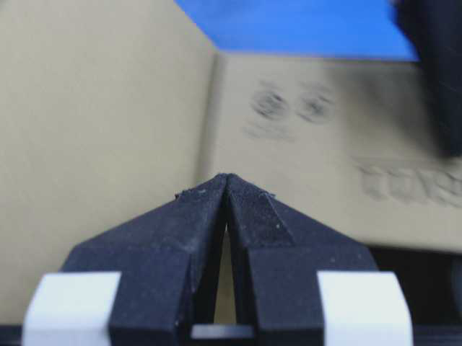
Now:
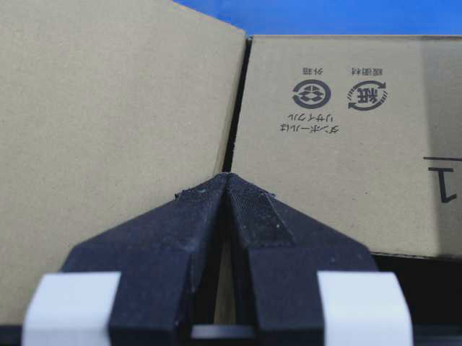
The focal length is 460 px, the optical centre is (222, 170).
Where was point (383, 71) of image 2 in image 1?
[323, 86]
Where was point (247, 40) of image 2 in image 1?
[217, 59]
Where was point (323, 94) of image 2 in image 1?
[274, 103]
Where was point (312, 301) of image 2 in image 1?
on the gripper
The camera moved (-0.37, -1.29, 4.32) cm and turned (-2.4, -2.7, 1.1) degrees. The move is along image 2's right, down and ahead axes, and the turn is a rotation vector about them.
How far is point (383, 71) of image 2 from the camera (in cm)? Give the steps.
Same point in image 1: (323, 86)
Lens distortion: small
With the camera's turn undone = (323, 86) rotated by (2.4, 2.7, -1.1) degrees = (345, 63)
Shift in x = 345 - 383 = -38 px
Pixels from centre = 345 - 222 = 123 px
Depth = (focal length * move right - pixels from centre * move ahead) / shift = (460 * (-0.37) - 123 * 4.32) / (-38) = (-170.2 - 531.36) / (-38) = -701.56 / (-38) = 18.5 cm
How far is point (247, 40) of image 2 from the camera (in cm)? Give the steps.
Same point in image 1: (217, 59)
Lens distortion: small
With the camera's turn undone = (217, 59) rotated by (2.4, 2.7, -1.1) degrees = (236, 38)
Shift in x = 236 - 247 = -11 px
Pixels from centre = 236 - 222 = 14 px
Depth = (focal length * move right - pixels from centre * move ahead) / shift = (460 * (-0.37) - 14 * 4.32) / (-11) = (-170.2 - 60.48) / (-11) = -230.68 / (-11) = 21.0 cm
